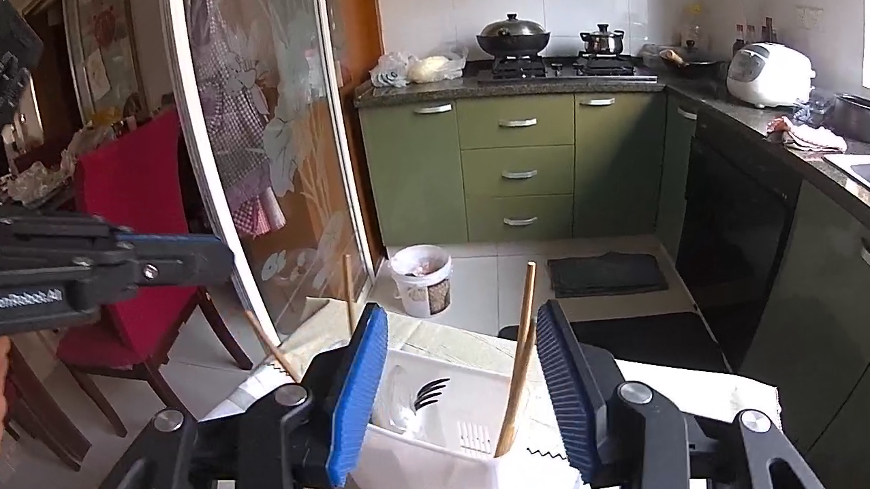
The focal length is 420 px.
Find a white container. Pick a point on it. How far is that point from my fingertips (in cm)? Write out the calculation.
Where the fingertips would meet: at (460, 329), depth: about 12.9 cm
White container: at (424, 294), depth: about 155.3 cm
Ahead = object depth - fingertip depth = 155.3 - 12.9 = 142.4 cm
Right of the fingertips: about -12.1 cm
Down from the fingertips: about 26.5 cm
Straight-line distance = sqrt(ahead^2 + right^2 + down^2) = sqrt(142.4^2 + (-12.1)^2 + 26.5^2) = 145.3 cm
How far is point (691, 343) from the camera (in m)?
1.261
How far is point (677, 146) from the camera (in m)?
1.452
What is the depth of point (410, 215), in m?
1.881
